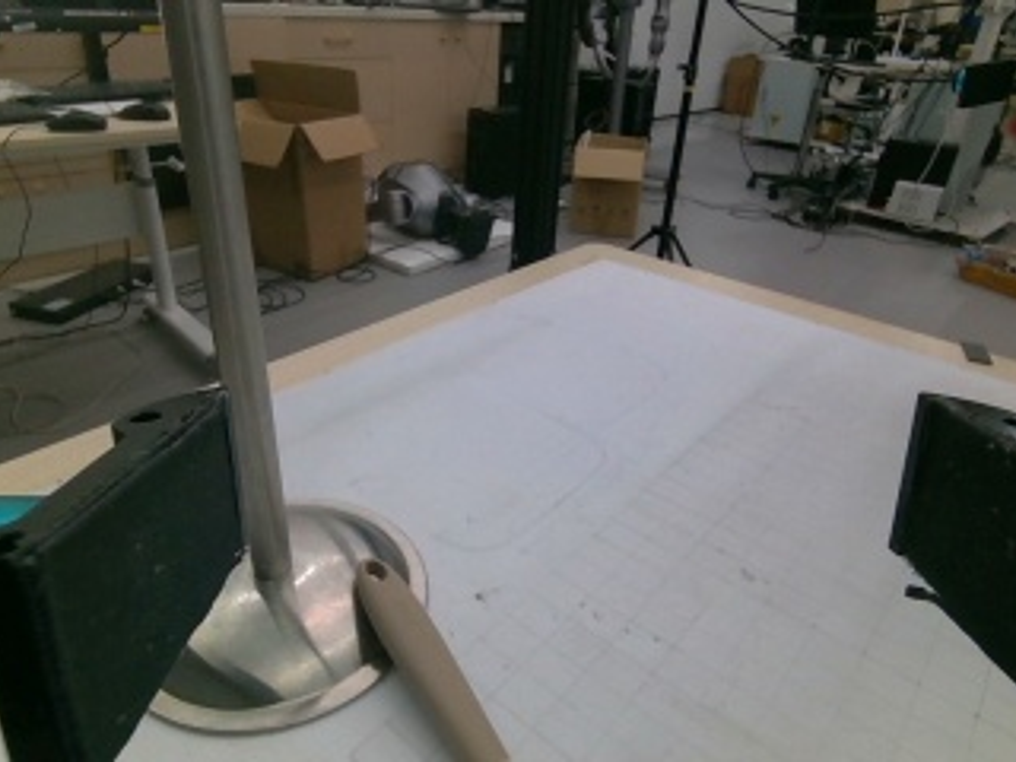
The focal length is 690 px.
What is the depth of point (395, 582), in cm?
32.7
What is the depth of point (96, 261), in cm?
234.4
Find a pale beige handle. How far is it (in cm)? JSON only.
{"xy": [407, 633], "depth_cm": 30.6}
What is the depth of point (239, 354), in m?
0.268
